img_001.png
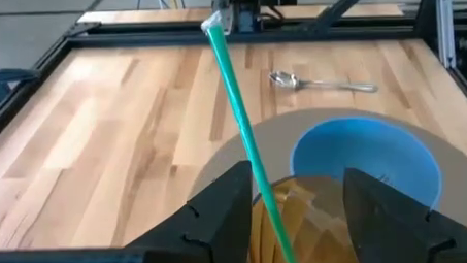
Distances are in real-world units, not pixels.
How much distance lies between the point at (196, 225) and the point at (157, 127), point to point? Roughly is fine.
46 cm.
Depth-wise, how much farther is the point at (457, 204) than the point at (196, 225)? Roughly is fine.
29 cm.
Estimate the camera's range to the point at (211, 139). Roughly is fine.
48 cm.
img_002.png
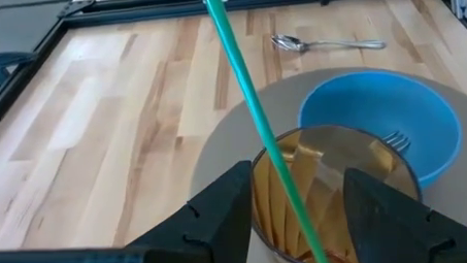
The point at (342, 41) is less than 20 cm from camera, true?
No.
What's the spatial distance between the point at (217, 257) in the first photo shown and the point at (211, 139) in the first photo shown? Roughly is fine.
41 cm.
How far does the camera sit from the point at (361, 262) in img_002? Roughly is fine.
9 cm.
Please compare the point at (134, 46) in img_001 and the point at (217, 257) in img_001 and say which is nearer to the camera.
The point at (217, 257) in img_001.
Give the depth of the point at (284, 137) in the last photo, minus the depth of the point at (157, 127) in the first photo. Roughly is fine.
-32 cm.
